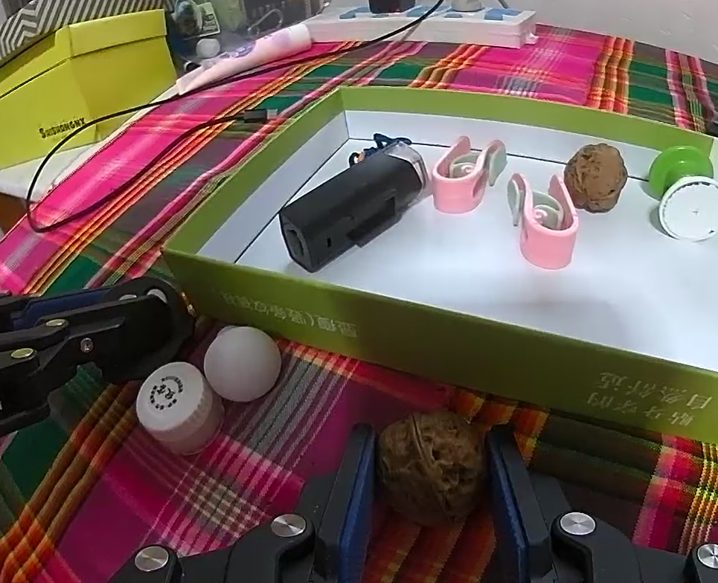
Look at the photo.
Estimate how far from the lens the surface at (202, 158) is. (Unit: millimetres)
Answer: I'd say 296 millimetres.
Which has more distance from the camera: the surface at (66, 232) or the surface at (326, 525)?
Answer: Probably the surface at (66, 232).
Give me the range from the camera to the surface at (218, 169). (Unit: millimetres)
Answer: It's 278 millimetres away.
